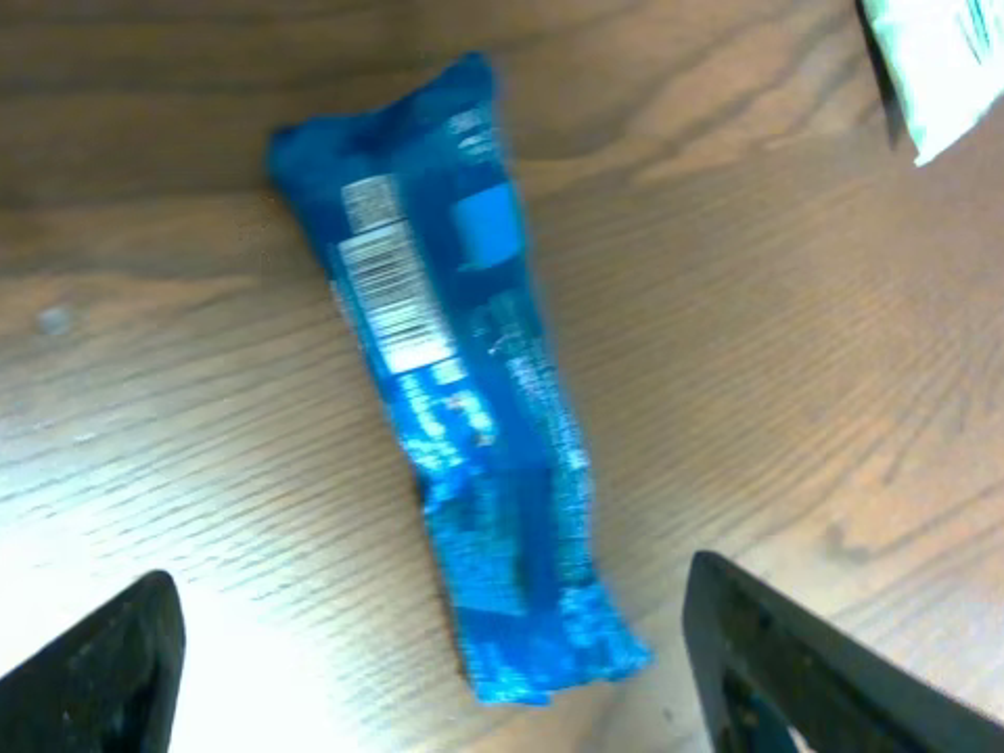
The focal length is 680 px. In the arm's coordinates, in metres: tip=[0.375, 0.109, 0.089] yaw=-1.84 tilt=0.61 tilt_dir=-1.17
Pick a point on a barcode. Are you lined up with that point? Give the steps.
Barcode: at (390, 283)
Spot straight below the gripper: (238, 481)
Offset right in the image ≈ 0.033 m
Offset up in the image ≈ 0.053 m
Image right, in the arm's axes = (cos(yaw), sin(yaw)) = (cos(-1.84), sin(-1.84)) = (-0.266, -0.964)
Image up, in the arm's axes = (-sin(yaw), cos(yaw)) = (0.964, -0.266)
Move = offset right * image right + offset up * image up = 0.033 * (-0.266, -0.964) + 0.053 * (0.964, -0.266) = (0.042, -0.046) m
Target = tip + move = (0.375, 0.109) + (0.042, -0.046) = (0.417, 0.063) m
Length of the move = sqrt(0.042^2 + (-0.046)^2) = 0.062 m
Lined up (within 0.02 m)? 0.062 >= 0.02, so no
